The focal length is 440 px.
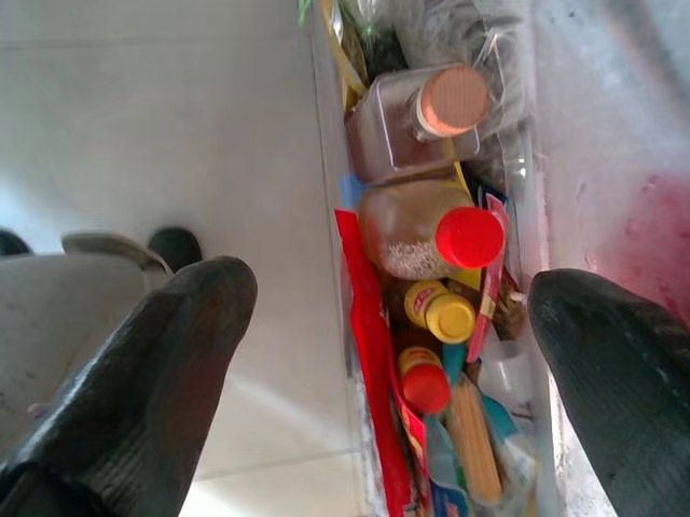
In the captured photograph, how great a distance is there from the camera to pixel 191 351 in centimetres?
7.0

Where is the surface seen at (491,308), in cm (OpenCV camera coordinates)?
(9.6, 3.5, 28.5)

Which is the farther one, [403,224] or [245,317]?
[403,224]

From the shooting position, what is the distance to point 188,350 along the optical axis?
0.07m

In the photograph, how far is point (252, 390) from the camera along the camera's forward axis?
2.148ft

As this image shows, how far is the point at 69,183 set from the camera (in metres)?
0.57

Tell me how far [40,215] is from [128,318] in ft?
2.06

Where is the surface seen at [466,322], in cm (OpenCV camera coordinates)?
(7.7, 4.2, 27.2)

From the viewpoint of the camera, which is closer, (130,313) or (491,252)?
(130,313)

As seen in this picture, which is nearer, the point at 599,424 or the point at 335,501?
the point at 599,424

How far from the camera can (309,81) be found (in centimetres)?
61.1

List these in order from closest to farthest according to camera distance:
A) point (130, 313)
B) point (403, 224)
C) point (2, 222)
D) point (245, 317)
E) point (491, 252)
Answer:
1. point (130, 313)
2. point (245, 317)
3. point (491, 252)
4. point (403, 224)
5. point (2, 222)

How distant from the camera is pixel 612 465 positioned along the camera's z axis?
0.07 meters

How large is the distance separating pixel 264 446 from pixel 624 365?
2.243ft

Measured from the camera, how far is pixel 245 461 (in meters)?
0.67

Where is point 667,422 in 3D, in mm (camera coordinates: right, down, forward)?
(45, 24, 61)

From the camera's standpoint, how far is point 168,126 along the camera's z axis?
0.59 m

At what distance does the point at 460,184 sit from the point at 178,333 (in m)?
0.23

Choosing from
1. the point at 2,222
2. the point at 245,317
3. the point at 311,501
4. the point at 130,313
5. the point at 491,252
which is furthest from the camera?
the point at 311,501

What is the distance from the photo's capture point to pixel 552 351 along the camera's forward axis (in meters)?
0.09

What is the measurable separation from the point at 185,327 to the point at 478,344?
0.26 meters

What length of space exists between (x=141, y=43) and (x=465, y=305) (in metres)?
0.55
